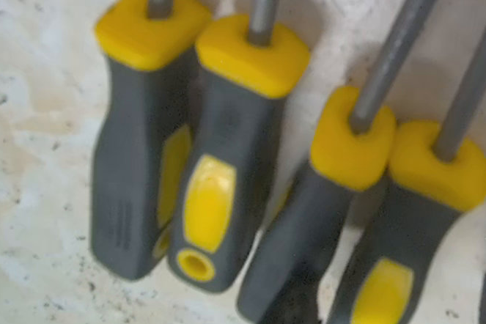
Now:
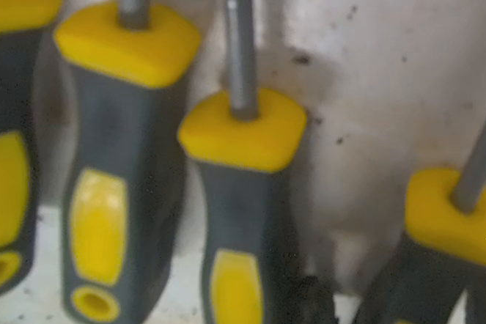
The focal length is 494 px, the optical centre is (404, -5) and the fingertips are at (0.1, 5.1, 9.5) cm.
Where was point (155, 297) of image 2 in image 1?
[242, 264]
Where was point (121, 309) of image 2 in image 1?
[216, 272]
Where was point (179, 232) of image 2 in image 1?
[268, 211]
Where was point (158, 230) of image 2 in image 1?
[258, 211]
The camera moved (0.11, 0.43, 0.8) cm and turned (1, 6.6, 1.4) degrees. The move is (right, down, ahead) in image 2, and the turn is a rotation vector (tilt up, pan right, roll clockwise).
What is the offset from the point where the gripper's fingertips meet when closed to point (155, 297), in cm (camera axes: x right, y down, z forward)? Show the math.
In image 1: (242, 264)
Lens distortion: small
Corrected for the turn = (242, 264) rotated by (-1, -6.6, -1.4) degrees = (181, 293)
Shift in x = 181 - 155 = 26 px
Pixels from centre = 181 - 404 = -223 px
Depth = (focal length * move right - pixels from centre * move ahead) / shift = (494 * 0.11 - (-223) * 0.8) / 26 = (54.34 - (-178.4)) / 26 = 232.74 / 26 = 9.0 cm
Right of the camera ≈ -4.5 cm
Down from the camera ≈ 5.1 cm
Offset = (right, down, depth) - fingertips = (-4.5, 5.1, 9.0) - (0.1, 5.1, 9.5) = (-4.6, 0.0, -0.5) cm
Between the fingers? maybe
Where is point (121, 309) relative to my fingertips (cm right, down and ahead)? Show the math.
In image 1: (216, 272)
Lens distortion: small
Corrected for the turn = (216, 272) rotated by (-1, -6.6, -1.4) degrees = (153, 304)
Shift in x = 153 - 121 = 32 px
Pixels from centre = 153 - 404 = -251 px
Depth = (focal length * move right - pixels from centre * move ahead) / shift = (494 * 0.11 - (-251) * 0.8) / 32 = (54.34 - (-200.8)) / 32 = 255.14 / 32 = 8.0 cm
Right of the camera ≈ -4.6 cm
Down from the camera ≈ 4.7 cm
Offset = (right, down, depth) - fingertips = (-4.6, 4.7, 8.0) - (0.1, 5.1, 9.5) = (-4.7, -0.4, -1.5) cm
Between the fingers? maybe
